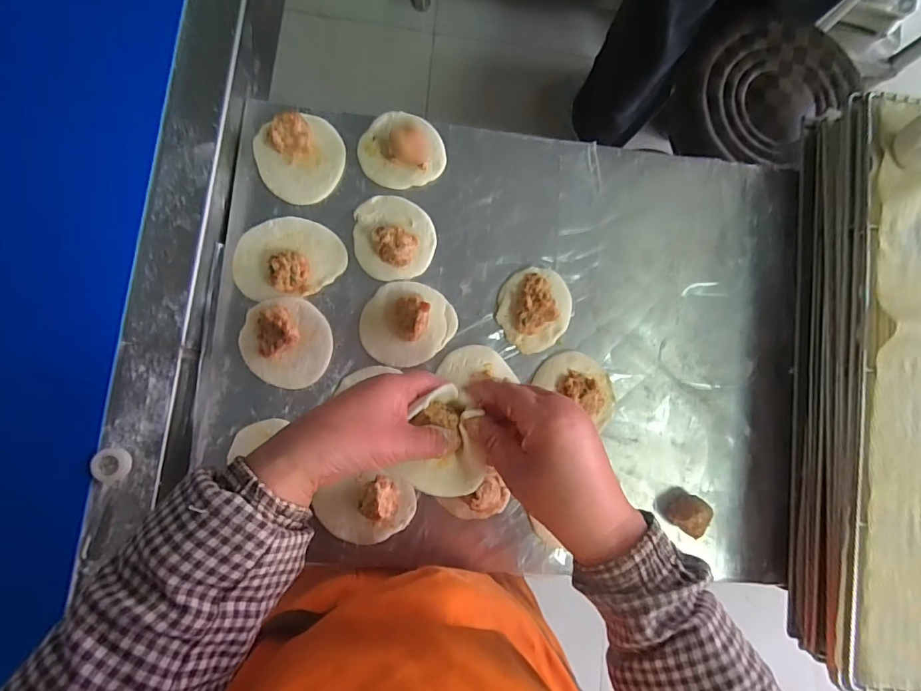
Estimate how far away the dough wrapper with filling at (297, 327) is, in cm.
48.1
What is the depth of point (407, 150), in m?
0.514
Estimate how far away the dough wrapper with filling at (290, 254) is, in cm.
49.0
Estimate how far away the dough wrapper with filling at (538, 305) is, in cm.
51.3
